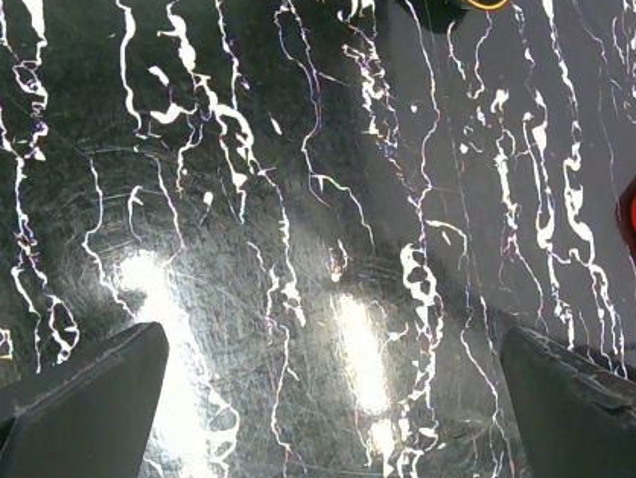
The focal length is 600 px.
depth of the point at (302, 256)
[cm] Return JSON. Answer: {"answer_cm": 35.0}
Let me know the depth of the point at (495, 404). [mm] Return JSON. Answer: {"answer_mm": 419}
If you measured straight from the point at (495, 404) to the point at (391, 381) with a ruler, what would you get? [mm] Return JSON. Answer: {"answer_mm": 95}
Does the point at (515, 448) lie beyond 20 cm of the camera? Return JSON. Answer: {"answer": true}
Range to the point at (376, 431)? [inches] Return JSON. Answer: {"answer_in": 14.5}
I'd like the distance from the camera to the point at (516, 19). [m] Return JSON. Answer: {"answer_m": 0.446}
